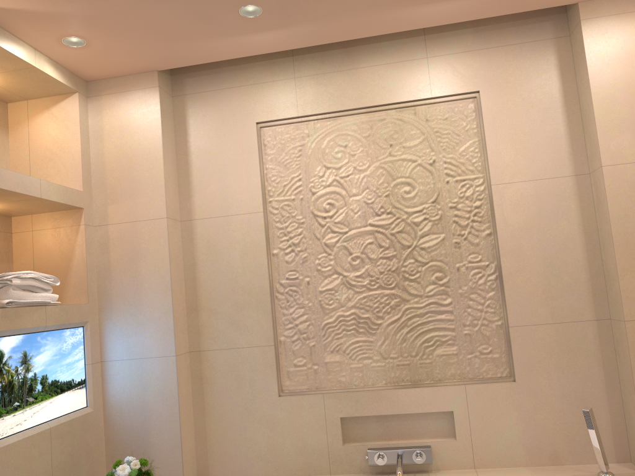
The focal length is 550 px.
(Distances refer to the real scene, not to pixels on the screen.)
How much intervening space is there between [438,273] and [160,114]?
1.51 m

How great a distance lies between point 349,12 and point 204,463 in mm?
2134

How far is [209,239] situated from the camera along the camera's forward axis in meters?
2.69

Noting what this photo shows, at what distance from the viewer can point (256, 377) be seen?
259 centimetres

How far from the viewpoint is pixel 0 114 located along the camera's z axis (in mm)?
2625

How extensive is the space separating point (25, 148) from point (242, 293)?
4.12ft

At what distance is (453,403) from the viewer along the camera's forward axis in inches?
96.2

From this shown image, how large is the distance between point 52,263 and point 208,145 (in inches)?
36.2

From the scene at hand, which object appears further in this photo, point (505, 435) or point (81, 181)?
point (81, 181)

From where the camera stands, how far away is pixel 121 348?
8.39 feet

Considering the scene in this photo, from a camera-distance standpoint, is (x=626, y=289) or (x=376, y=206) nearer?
(x=626, y=289)

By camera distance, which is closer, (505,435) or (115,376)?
(505,435)

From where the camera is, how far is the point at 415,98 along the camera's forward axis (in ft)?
8.49

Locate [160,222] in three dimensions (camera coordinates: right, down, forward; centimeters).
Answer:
(-73, -7, 258)

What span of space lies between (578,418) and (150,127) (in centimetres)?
233

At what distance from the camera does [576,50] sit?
2.44 metres

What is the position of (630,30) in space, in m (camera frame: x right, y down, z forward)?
(1.32, -0.87, 2.31)

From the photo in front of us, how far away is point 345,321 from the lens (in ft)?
8.46

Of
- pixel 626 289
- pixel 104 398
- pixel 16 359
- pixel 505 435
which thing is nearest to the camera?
pixel 16 359

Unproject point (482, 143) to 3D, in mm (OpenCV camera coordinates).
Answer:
(761, -437, 2541)

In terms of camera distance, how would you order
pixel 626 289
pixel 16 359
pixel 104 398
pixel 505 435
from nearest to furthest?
pixel 16 359, pixel 626 289, pixel 505 435, pixel 104 398

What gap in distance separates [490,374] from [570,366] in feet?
1.11

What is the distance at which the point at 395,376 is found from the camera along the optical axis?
8.26ft
